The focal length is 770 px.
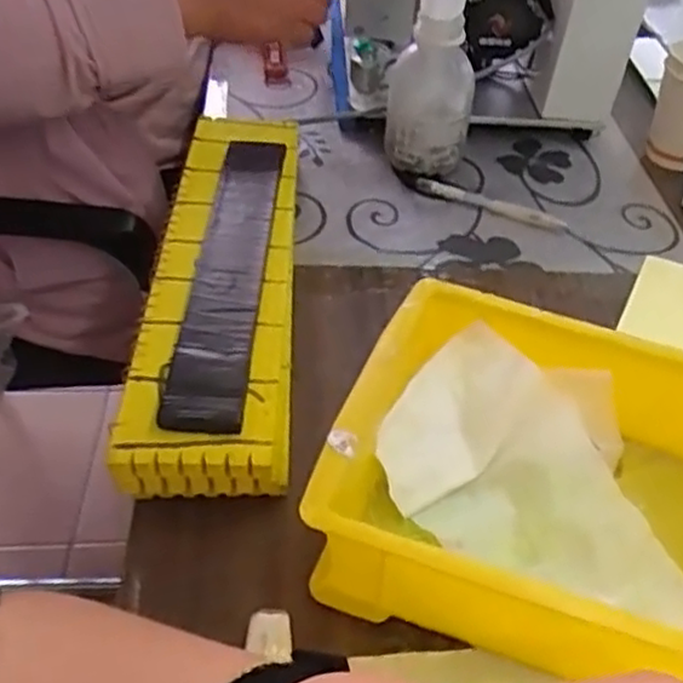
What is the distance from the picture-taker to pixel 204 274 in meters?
0.482

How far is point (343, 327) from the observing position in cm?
53.3

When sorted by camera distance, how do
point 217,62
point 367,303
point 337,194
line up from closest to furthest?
point 367,303 < point 337,194 < point 217,62

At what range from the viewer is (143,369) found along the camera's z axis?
432 mm

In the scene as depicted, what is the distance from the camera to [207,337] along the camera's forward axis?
44.5cm

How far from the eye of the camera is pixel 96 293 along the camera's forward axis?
2.482 ft

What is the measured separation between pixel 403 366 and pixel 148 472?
0.465ft

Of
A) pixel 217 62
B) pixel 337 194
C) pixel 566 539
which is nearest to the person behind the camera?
pixel 566 539

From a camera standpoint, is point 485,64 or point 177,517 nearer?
point 177,517

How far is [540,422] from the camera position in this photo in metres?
0.418

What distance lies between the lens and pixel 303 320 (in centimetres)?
53.0

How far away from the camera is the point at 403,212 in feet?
2.050

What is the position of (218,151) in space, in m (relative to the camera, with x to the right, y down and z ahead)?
(-0.096, -0.149, 0.617)

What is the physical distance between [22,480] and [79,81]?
0.953 meters

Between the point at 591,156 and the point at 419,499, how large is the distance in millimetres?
459

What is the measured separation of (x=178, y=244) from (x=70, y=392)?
89.9cm

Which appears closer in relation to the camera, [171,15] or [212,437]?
[212,437]

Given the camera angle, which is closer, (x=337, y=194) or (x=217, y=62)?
(x=337, y=194)

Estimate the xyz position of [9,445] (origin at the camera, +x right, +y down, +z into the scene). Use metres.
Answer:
(-0.568, 0.179, 1.374)

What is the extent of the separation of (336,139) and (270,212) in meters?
0.197

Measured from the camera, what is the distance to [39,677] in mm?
271

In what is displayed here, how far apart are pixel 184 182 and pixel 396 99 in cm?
19.4

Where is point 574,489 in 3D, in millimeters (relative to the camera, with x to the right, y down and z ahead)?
(125, 79, 402)
